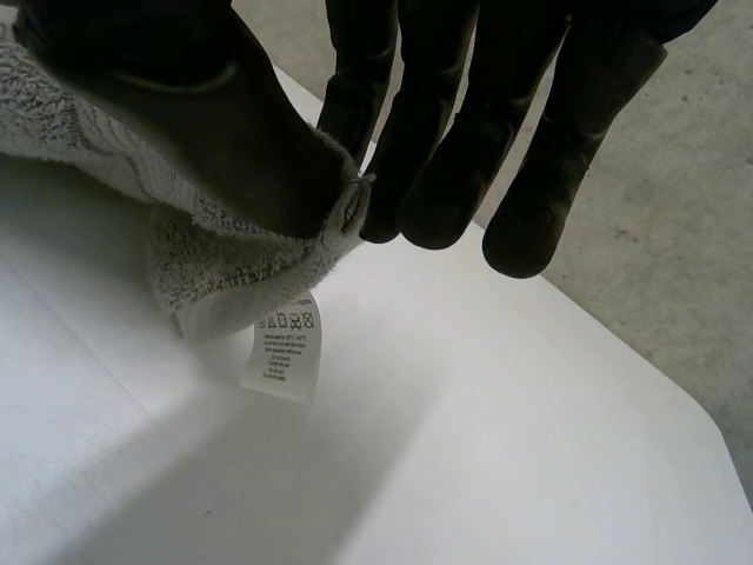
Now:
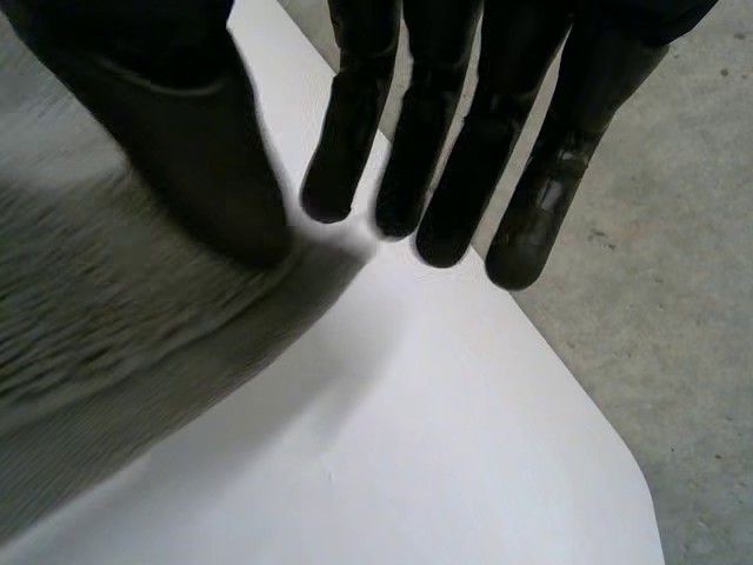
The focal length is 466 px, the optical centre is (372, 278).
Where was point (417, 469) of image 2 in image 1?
[527, 400]
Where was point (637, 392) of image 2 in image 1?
[687, 350]
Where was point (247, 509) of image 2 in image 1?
[449, 413]
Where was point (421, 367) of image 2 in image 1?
[513, 346]
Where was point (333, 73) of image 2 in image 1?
hidden
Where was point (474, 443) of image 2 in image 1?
[560, 389]
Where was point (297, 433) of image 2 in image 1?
[458, 381]
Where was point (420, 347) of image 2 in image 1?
[509, 335]
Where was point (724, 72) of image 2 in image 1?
[684, 98]
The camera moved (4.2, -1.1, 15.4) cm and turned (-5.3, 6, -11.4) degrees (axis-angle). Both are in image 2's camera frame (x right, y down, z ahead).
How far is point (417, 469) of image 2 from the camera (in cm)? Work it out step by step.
In image 1: (527, 400)
Lens distortion: small
Without the rotation = (527, 400) rotated by (5.3, -6, 11.4) degrees = (451, 375)
Disparity in y = 375 - 469 = -94 px
Pixels from centre = 375 - 278 = 97 px
Depth = (focal length × move down - pixels from centre × move ahead) / disparity = (466 × (-1.1) - 97 × 15.4) / (-94) = (-512.6 - 1493.8) / (-94) = -2006.4 / (-94) = 21.3 cm
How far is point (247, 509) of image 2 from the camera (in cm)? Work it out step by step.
In image 1: (449, 413)
Lens distortion: small
Without the rotation = (449, 413) rotated by (5.3, -6, 11.4) degrees = (376, 374)
Disparity in y = 374 - 509 = -135 px
Pixels from centre = 374 - 278 = 96 px
Depth = (focal length × move down - pixels from centre × move ahead) / disparity = (466 × (-1.1) - 96 × 15.4) / (-135) = (-512.6 - 1478.4) / (-135) = -1991 / (-135) = 14.7 cm
